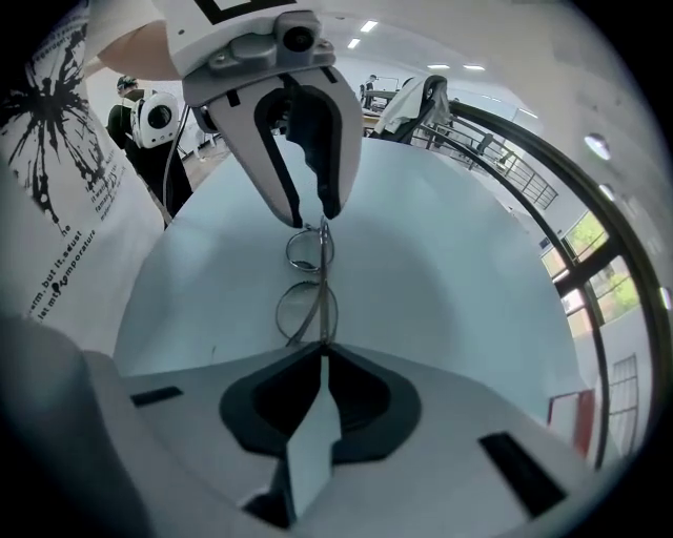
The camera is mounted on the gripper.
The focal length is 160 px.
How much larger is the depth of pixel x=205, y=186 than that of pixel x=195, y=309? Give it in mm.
By about 126 mm.
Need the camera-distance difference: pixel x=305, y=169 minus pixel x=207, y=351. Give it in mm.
179 mm.
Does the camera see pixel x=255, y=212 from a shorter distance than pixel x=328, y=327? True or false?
false
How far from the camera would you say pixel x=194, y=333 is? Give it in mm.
Close to 121 mm.
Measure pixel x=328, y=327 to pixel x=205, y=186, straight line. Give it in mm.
It comes to 360 mm.
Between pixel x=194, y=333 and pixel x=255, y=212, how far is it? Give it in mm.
Looks like 173 mm.
